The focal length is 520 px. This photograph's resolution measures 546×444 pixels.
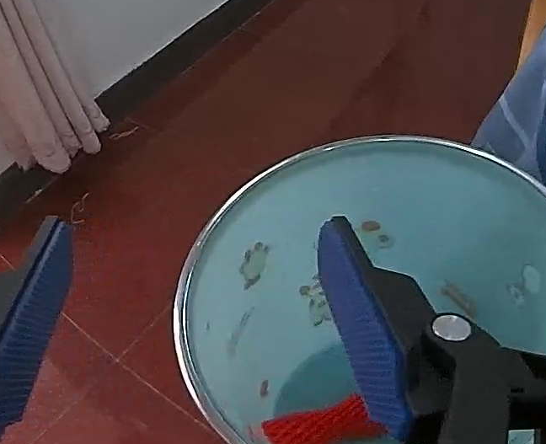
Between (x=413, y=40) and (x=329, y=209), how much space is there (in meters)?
1.280

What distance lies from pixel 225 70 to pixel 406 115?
21.57 inches

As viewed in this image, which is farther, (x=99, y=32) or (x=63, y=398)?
(x=99, y=32)

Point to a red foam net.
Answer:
(320, 438)

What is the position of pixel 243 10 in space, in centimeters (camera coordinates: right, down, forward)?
(-8.8, -67.7, 157.7)

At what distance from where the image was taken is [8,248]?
1.104 meters

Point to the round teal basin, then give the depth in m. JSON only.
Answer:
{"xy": [446, 218], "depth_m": 0.349}

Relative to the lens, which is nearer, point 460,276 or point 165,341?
point 460,276

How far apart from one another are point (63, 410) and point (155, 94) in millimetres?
915

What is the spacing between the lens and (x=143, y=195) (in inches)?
46.40

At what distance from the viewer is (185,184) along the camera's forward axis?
1.189m

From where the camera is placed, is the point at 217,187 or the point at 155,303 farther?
the point at 217,187

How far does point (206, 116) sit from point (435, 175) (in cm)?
107.3

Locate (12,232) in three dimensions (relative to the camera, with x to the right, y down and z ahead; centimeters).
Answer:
(-61.2, 4.8, 113.3)

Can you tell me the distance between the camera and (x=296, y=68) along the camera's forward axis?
143.2 centimetres

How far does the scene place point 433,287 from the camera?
0.405m

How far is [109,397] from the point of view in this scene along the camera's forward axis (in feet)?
2.875

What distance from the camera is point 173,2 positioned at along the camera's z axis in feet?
4.373

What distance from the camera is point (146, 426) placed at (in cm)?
84.1
